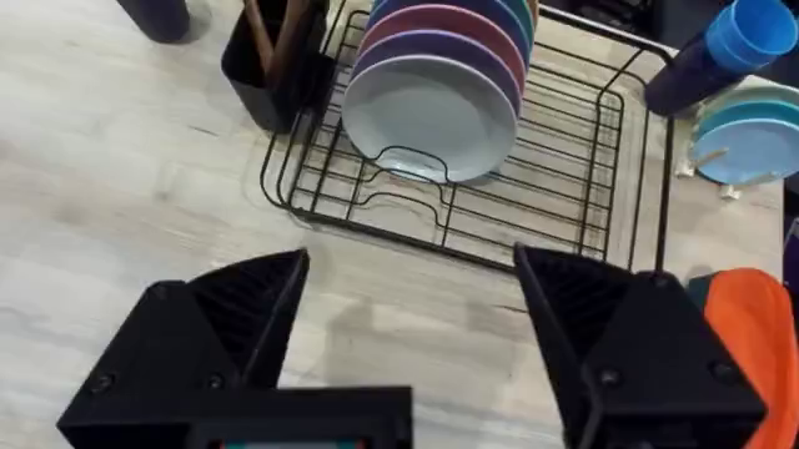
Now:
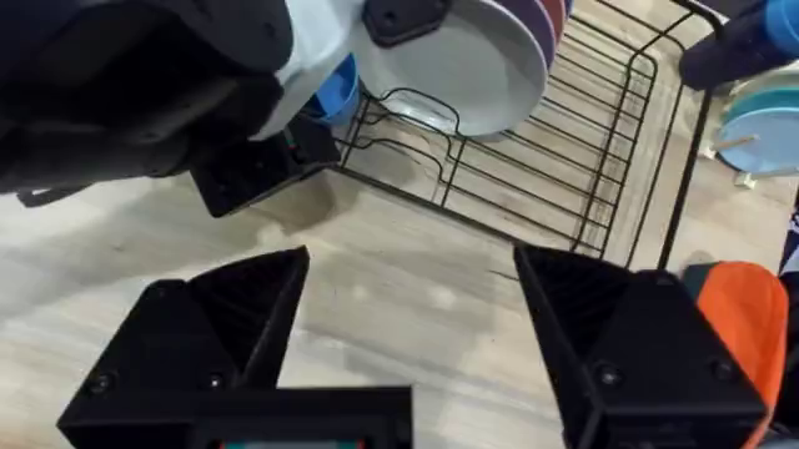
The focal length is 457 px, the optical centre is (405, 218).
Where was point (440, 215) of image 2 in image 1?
[442, 257]
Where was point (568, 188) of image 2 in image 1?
[560, 219]
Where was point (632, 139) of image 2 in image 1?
[612, 166]
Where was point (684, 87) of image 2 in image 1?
[651, 115]
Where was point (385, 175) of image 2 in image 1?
[385, 225]
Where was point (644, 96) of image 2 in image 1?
[616, 127]
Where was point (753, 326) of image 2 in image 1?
[762, 328]
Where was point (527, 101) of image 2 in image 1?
[504, 143]
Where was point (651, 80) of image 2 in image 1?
[619, 113]
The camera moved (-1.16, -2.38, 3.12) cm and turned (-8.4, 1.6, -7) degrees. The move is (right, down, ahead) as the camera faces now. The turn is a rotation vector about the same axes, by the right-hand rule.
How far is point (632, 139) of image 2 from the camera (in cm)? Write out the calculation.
Match in image 1: (612, 166)
Lens distortion: small
With the camera's turn undone = (612, 166) rotated by (8.4, -1.6, 7) degrees = (610, 123)
Shift in x = 610 - 632 = -22 px
Pixels from centre = 610 - 405 = 205 px
Depth = (focal length * move right - pixels from centre * move ahead) / shift = (457 * (-1.16) - 205 * 3.12) / (-22) = (-530.12 - 639.6) / (-22) = -1169.72 / (-22) = 53.2 cm
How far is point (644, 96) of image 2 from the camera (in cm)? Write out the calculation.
Match in image 1: (616, 127)
Lens distortion: small
With the camera's turn undone = (616, 127) rotated by (8.4, -1.6, 7) degrees = (622, 83)
Shift in x = 622 - 644 = -22 px
Pixels from centre = 622 - 405 = 217 px
Depth = (focal length * move right - pixels from centre * move ahead) / shift = (457 * (-1.16) - 217 * 3.12) / (-22) = (-530.12 - 677.04) / (-22) = -1207.16 / (-22) = 54.9 cm
